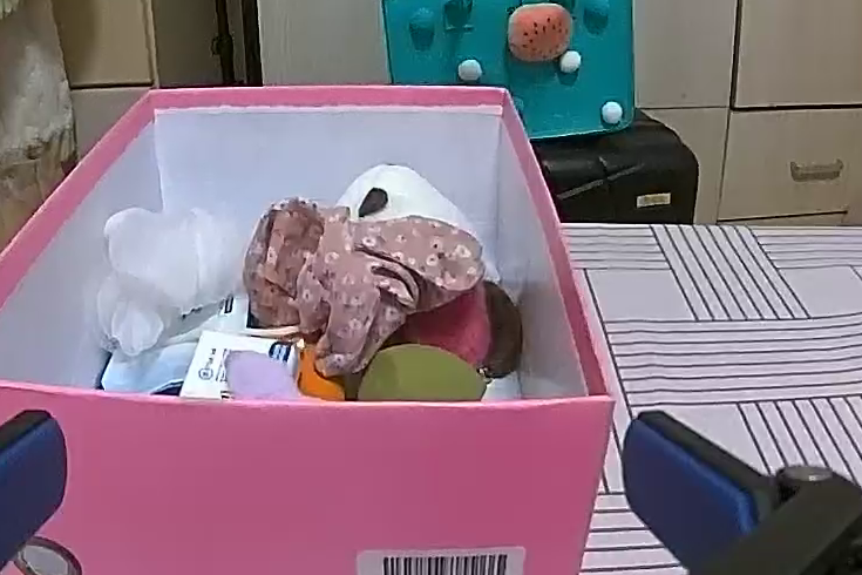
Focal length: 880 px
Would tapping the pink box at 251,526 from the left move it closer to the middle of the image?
yes
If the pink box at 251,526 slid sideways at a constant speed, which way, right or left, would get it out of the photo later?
right
